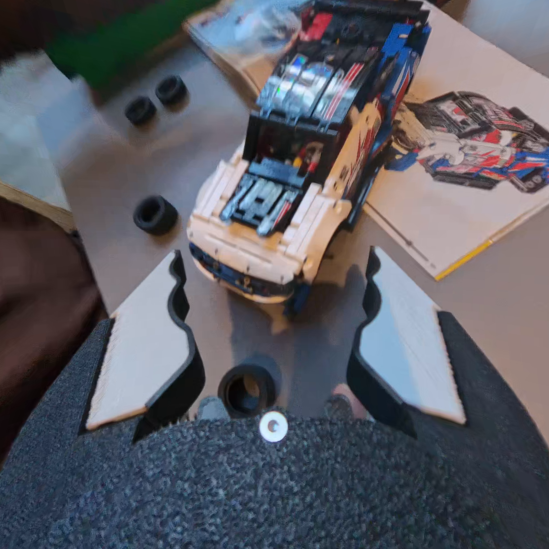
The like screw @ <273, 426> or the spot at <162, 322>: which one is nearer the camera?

the like screw @ <273, 426>

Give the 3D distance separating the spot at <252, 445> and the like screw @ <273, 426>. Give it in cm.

approximately 0.7 cm

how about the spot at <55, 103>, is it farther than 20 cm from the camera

yes

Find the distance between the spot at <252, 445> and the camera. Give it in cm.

approximately 4.9 cm

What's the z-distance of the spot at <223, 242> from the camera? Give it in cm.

approximately 19.4 cm

